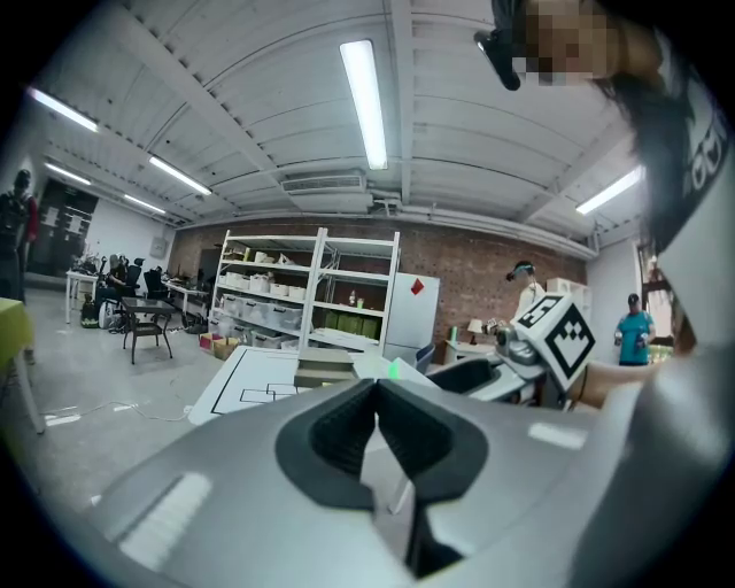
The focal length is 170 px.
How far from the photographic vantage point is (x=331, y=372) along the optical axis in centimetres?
65.0

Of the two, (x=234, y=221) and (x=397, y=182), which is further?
(x=234, y=221)

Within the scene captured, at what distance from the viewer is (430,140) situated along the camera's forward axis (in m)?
1.446

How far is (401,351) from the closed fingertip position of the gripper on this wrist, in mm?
1936

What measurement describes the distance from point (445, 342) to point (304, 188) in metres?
3.061

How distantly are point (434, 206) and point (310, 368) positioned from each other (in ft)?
7.877

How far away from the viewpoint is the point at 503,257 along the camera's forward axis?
7.795 feet

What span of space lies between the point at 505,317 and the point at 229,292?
4754 millimetres

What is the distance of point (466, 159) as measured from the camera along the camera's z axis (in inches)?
61.29

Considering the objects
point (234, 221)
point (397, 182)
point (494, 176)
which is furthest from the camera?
point (234, 221)

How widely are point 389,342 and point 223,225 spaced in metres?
4.738

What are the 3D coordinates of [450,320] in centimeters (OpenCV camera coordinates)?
(118.7, 41.6, 244.2)

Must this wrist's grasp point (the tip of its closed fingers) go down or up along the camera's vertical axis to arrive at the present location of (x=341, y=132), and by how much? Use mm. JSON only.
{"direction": "up", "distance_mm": 1829}

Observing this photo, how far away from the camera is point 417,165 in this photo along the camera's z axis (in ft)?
6.082

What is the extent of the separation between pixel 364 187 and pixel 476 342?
2.718 m

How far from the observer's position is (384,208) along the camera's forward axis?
263.1 cm

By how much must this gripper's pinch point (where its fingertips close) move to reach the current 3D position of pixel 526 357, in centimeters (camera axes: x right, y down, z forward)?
(14.7, 1.1, 2.3)

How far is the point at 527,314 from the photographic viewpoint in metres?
0.169

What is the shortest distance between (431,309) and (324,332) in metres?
1.332

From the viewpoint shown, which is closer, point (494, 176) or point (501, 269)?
point (494, 176)

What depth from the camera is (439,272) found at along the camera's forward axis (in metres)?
2.524

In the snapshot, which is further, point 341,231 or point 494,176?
point 341,231

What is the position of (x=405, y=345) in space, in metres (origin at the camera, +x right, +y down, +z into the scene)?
(0.395, 0.594, 1.911)

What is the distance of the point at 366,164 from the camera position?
1.983m

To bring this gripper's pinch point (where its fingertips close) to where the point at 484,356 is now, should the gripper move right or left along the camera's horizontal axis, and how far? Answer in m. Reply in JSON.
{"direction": "right", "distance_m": 0.146}

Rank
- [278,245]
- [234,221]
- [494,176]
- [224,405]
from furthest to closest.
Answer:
[234,221], [278,245], [494,176], [224,405]

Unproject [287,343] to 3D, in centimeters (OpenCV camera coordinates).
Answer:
(-114.1, 69.4, 218.2)
